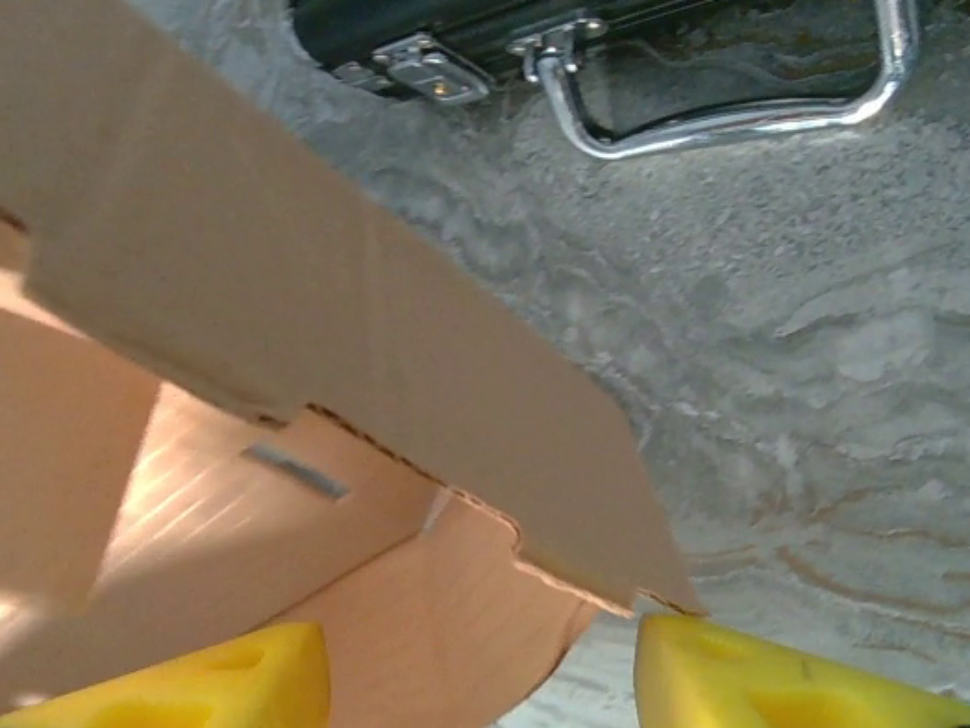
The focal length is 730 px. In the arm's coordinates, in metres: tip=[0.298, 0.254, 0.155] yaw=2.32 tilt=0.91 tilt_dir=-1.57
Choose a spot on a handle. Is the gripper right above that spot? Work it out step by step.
Handle: at (728, 125)
Spot straight below the gripper: (830, 553)
Error right in the picture ≈ -0.014 m
Error up in the picture ≈ 0.122 m
Picture right, in the arm's axes = (cos(yaw), sin(yaw)) = (cos(2.32), sin(2.32)) = (-0.681, 0.732)
Picture up, in the arm's axes = (-sin(yaw), cos(yaw)) = (-0.732, -0.681)
Move = error right × picture right + error up × picture up = -0.014 × (-0.681, 0.732) + 0.122 × (-0.732, -0.681) = (-0.080, -0.093) m
Goal = tip + move = (0.298, 0.254) + (-0.080, -0.093) = (0.218, 0.161) m
Distance to move = √((-0.080)² + (-0.093)²) = 0.123 m
Lined up (within 0.02 m)? 0.123 ≥ 0.02, so no
